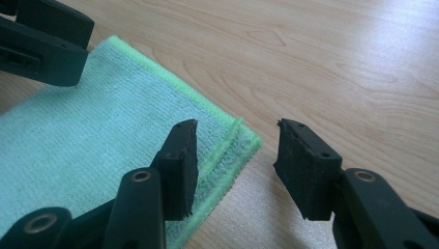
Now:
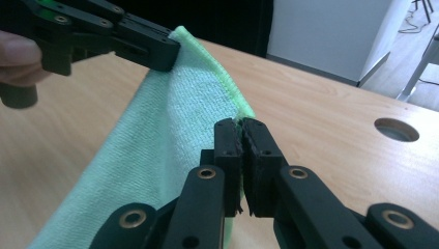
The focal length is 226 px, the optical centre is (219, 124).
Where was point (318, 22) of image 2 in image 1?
out of view
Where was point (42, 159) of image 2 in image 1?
out of view
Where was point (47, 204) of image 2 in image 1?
out of view
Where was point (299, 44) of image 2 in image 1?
out of view
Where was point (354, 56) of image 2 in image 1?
out of view
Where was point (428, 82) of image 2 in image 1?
out of view
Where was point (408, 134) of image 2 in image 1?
out of view
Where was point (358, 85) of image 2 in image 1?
out of view
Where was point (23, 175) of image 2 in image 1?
out of view
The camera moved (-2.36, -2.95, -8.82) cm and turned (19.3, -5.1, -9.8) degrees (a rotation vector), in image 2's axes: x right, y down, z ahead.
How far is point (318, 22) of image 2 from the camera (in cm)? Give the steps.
Match in image 1: out of view, so can't triangulate
Depth by eye: about 150.5 cm
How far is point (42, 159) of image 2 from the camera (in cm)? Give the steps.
Match in image 1: out of view, so can't triangulate
Depth by eye: about 25.7 cm
